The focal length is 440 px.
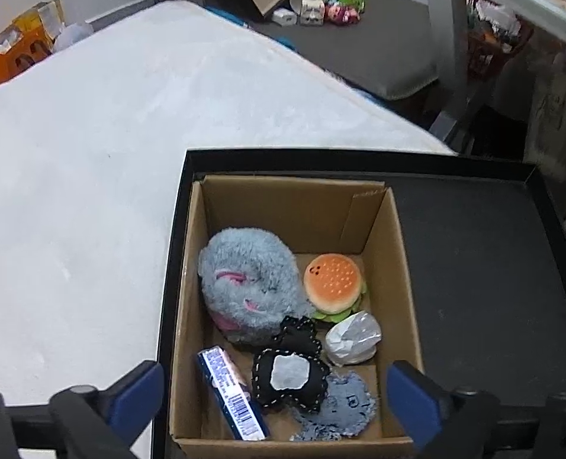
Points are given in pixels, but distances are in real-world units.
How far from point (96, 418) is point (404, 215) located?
1.354 ft

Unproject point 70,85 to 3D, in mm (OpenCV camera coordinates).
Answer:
(-318, -223, 586)

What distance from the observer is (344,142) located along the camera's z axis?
20.21 inches

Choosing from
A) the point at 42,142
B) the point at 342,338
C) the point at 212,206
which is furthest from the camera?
the point at 42,142

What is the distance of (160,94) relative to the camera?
566mm

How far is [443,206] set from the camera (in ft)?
1.519

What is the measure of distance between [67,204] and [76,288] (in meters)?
0.115

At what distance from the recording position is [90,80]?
1.937ft

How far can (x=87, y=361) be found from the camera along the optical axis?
13.44 inches

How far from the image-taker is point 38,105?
0.558 meters

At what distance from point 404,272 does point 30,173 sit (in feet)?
1.462

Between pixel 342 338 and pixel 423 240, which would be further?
pixel 423 240

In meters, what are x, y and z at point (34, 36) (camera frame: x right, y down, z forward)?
(-0.804, -0.647, 1.174)

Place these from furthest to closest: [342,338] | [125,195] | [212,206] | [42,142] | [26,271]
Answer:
1. [42,142]
2. [125,195]
3. [26,271]
4. [212,206]
5. [342,338]

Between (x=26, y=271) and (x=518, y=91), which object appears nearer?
(x=26, y=271)

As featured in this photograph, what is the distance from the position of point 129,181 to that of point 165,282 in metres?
0.163

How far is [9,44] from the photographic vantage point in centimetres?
108.5

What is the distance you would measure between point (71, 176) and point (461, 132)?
0.757 metres

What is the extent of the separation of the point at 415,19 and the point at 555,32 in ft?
1.664

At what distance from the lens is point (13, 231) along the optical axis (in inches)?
16.70

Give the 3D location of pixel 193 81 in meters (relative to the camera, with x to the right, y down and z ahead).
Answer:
(-0.123, -0.208, 0.583)

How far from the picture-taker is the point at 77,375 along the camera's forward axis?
33.3cm

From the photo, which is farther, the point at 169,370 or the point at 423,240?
the point at 423,240
